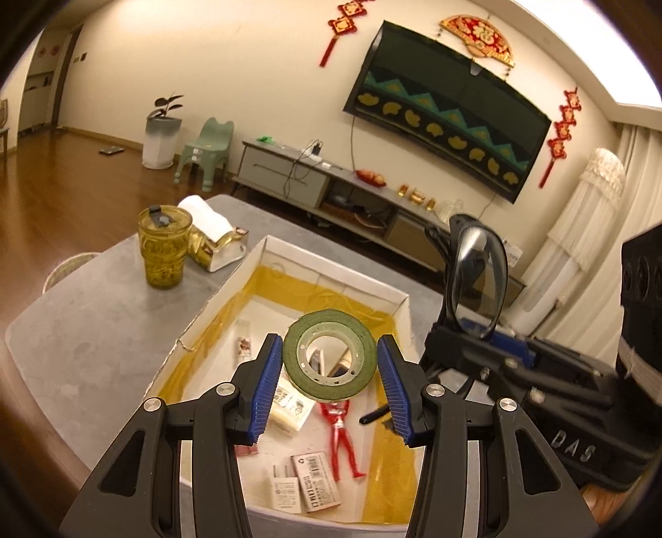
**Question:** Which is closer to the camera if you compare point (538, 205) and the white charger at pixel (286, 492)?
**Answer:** white charger at pixel (286, 492)

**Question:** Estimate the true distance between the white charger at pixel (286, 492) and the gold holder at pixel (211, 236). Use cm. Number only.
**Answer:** 36.9

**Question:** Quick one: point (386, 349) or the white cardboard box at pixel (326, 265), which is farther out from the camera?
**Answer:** white cardboard box at pixel (326, 265)

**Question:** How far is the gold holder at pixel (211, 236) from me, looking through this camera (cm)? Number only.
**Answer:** 37.7

